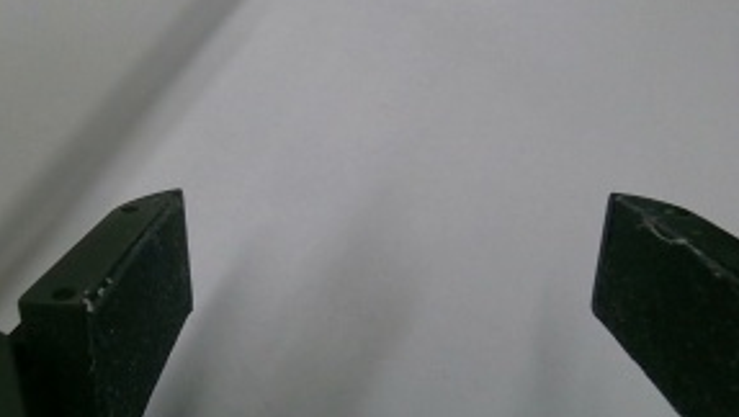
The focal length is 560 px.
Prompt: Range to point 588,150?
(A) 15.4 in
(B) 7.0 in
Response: (B) 7.0 in

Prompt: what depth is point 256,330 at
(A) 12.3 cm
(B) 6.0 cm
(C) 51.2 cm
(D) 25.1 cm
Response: (A) 12.3 cm

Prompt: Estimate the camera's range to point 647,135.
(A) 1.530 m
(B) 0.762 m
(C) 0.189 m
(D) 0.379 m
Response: (C) 0.189 m

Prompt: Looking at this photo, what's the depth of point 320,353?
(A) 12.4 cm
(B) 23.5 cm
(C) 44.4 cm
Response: (A) 12.4 cm

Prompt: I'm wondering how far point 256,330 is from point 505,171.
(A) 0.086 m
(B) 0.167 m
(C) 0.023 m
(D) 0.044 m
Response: (A) 0.086 m

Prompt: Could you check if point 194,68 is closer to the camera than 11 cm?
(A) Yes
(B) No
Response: (B) No

